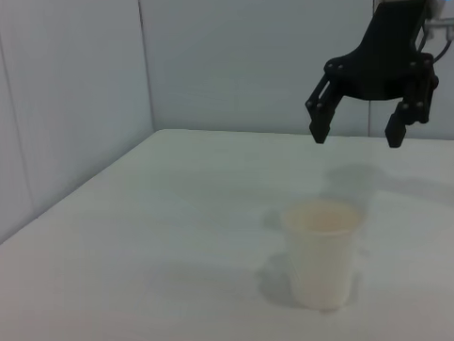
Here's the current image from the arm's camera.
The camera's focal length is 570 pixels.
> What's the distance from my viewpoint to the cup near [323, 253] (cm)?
~47.6 cm
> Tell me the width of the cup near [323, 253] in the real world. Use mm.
~61 mm
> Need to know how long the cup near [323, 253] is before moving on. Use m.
~0.097 m
